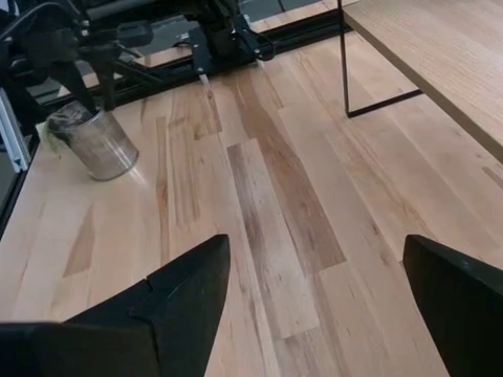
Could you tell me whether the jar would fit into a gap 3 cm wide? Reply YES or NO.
NO
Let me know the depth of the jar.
47.6 cm
